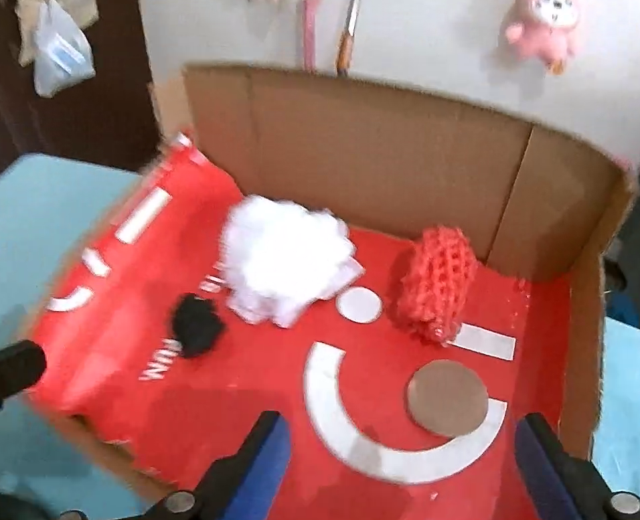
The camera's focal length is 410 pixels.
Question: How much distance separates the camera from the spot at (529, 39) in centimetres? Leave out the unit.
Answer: 80.9

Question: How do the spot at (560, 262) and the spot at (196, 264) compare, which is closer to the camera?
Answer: spot at (560, 262)

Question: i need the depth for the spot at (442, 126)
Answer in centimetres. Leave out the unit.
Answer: 26.3

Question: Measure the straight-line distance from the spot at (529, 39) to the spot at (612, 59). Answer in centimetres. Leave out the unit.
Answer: 24.4

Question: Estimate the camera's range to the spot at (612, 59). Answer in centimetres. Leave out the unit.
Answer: 78.6

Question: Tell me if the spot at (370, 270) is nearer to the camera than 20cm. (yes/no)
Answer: No.

